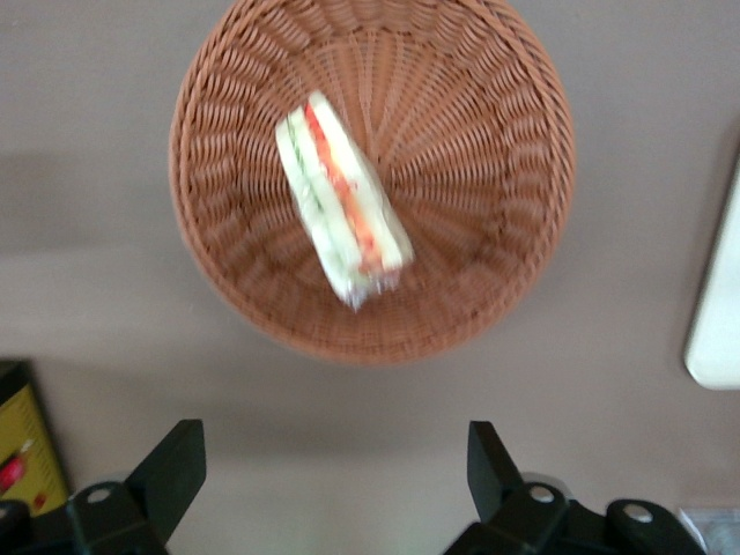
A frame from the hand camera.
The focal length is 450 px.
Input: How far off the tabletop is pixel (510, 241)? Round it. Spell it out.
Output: three centimetres
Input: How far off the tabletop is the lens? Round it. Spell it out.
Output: thirty-eight centimetres
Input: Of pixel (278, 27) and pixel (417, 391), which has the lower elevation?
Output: pixel (417, 391)
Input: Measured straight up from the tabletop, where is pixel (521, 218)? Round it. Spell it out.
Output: four centimetres
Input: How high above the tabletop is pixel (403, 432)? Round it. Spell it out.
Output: zero centimetres
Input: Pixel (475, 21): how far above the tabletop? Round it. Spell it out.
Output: four centimetres
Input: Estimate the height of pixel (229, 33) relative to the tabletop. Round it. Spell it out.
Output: five centimetres
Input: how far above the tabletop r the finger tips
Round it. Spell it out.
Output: twenty-five centimetres
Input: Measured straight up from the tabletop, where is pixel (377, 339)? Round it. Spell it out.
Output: four centimetres
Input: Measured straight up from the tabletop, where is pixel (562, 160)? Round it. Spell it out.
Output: six centimetres
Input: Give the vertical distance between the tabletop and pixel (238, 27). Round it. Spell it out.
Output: five centimetres
